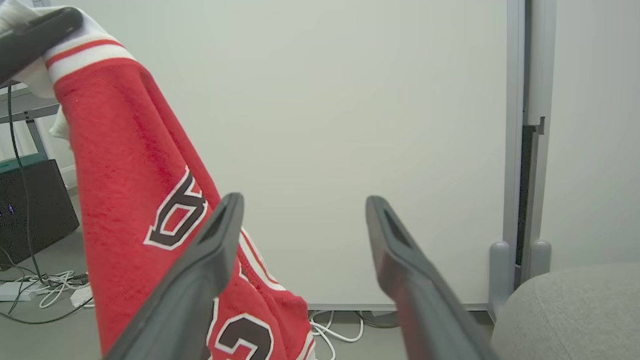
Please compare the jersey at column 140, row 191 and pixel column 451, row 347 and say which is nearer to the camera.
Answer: Pixel column 451, row 347
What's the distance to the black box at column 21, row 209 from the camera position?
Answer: 60.1 inches
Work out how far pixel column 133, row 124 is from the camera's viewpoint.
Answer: 5.8 inches
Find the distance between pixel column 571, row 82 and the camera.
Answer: 22.1 inches
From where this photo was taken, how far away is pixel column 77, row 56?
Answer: 5.4 inches
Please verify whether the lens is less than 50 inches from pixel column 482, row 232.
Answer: Yes
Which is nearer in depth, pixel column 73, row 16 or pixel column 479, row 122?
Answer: Pixel column 73, row 16
